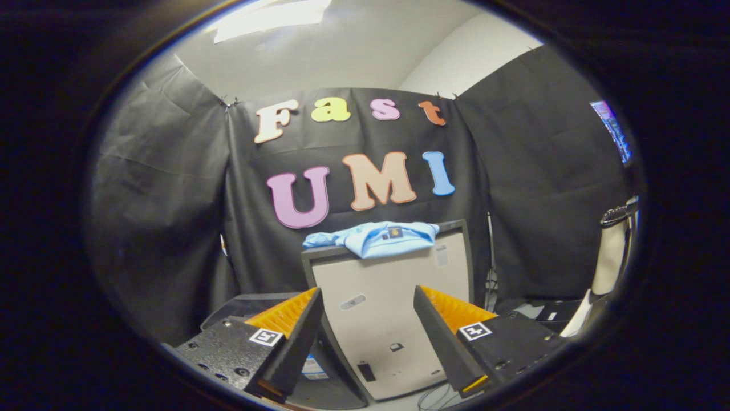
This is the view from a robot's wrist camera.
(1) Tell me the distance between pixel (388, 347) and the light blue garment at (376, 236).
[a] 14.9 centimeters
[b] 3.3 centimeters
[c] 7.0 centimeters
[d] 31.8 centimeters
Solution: d
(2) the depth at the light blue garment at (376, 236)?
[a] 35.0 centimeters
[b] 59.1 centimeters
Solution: a
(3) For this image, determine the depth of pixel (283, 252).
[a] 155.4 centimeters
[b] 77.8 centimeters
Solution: b
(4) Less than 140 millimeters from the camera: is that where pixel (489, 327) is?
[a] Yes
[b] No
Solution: a
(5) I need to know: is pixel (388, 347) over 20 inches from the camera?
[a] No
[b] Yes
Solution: a
